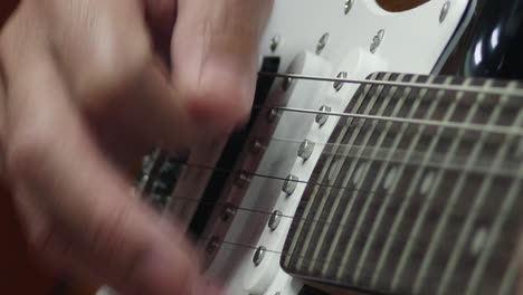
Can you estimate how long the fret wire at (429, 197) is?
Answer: I'd say 0.054 metres.
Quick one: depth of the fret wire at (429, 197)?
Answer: Somewhere near 0.250 metres.
